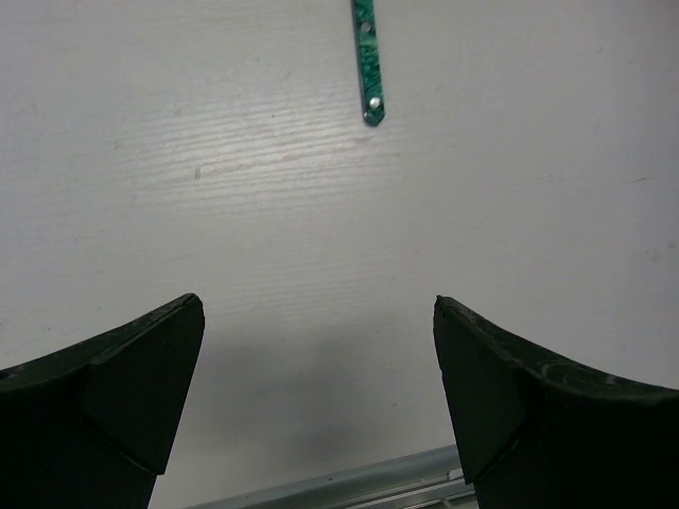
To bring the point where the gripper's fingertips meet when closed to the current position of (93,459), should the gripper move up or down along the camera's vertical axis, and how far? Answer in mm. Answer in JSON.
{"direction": "down", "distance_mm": 24}

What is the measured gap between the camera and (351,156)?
0.26 meters

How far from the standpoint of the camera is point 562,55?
0.903 feet

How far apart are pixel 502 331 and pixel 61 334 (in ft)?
0.80

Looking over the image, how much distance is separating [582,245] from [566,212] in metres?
0.03

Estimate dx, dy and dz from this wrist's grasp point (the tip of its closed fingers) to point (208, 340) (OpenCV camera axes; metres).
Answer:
(-0.069, 0.033, 0.103)

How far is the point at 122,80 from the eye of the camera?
0.24 m

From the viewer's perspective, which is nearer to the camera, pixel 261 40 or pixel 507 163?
pixel 261 40

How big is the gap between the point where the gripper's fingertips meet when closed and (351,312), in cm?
11.6

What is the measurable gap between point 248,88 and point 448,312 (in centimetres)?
18.9

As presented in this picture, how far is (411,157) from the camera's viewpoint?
26.4 cm

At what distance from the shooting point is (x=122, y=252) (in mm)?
243

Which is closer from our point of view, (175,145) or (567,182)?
(175,145)

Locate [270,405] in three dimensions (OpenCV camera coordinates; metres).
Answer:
(-0.038, 0.092, 0.259)

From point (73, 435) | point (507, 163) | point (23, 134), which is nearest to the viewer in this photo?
point (73, 435)

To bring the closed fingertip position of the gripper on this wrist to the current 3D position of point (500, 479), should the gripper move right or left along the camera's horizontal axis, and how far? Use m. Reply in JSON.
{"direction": "right", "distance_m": 0.042}

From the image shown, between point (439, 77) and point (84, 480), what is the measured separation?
0.886ft

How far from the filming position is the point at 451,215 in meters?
0.27

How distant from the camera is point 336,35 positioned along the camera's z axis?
25.4 centimetres

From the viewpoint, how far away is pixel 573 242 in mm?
282

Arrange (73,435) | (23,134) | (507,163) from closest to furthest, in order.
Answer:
(73,435) < (23,134) < (507,163)

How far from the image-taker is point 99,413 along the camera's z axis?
0.280ft

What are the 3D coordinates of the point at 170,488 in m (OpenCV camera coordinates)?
(-0.099, 0.141, 0.253)

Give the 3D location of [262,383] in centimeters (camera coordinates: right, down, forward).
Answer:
(-4.3, 7.7, 25.7)

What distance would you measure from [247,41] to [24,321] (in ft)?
0.69

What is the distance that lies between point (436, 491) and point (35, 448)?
0.27m

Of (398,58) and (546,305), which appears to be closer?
(398,58)
